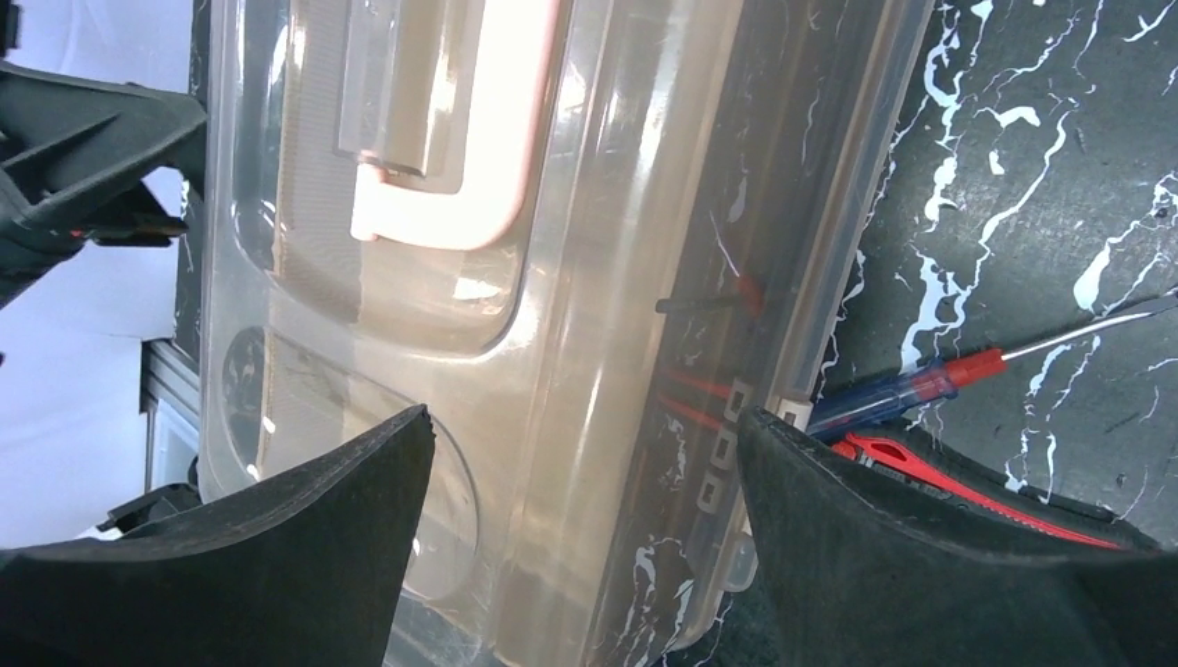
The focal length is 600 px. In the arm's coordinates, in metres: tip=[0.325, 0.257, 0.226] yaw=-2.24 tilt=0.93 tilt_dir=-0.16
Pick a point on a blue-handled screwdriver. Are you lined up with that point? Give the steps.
Blue-handled screwdriver: pixel (877, 402)
Spot straight below the gripper: (560, 410)
Offset right in the picture ≈ 0.049 m
Offset up in the picture ≈ -0.026 m
Picture right, in the arm's axes = (cos(yaw), sin(yaw)) = (cos(-2.24), sin(-2.24)) = (-0.620, -0.784)
Picture up, in the arm's axes = (-sin(yaw), cos(yaw)) = (0.784, -0.620)
Move = offset right × picture right + offset up × picture up = 0.049 × (-0.620, -0.784) + (-0.026) × (0.784, -0.620) = (-0.051, -0.022) m
Goal = tip + move = (0.325, 0.257) + (-0.051, -0.022) = (0.274, 0.235) m
Length of the move = √((-0.051)² + (-0.022)²) = 0.056 m
Lined up (within 0.02 m)? 0.056 ≥ 0.02, so no
